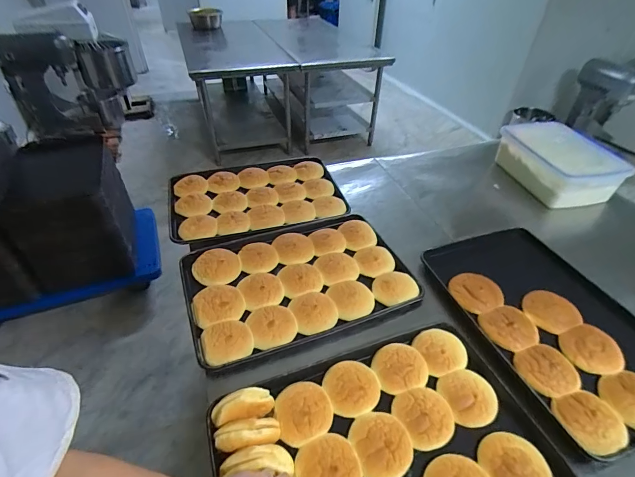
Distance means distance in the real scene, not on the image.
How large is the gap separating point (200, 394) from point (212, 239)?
2.493ft

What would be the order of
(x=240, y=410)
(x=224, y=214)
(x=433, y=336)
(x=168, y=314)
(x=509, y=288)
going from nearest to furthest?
(x=240, y=410), (x=433, y=336), (x=509, y=288), (x=224, y=214), (x=168, y=314)

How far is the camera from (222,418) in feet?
2.134

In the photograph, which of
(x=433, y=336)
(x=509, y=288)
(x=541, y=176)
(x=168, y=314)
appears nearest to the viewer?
(x=433, y=336)

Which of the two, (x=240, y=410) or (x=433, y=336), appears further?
(x=433, y=336)

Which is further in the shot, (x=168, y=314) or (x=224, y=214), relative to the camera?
(x=168, y=314)

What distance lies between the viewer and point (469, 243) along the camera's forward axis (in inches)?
41.85

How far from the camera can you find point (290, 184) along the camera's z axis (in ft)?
4.134

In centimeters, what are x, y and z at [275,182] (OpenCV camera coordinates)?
(-15.5, -20.6, 128.7)

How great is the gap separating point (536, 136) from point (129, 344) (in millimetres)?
1900

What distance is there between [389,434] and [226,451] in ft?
0.975

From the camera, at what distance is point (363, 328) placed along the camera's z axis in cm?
88.4

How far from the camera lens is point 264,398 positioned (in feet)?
2.237

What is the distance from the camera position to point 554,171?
1.254 meters

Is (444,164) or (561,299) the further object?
(444,164)

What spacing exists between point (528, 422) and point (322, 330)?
450 millimetres

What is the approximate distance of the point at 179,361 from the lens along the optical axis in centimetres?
153.5

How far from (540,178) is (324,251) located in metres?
0.868

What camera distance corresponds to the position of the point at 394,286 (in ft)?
3.051

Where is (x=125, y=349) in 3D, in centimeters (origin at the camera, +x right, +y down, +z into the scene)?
(-84.7, 48.8, 155.2)

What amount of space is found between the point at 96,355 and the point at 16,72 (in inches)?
70.55

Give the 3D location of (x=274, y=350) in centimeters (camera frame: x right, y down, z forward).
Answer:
(-9.6, 25.3, 79.4)

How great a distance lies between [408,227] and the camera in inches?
44.50
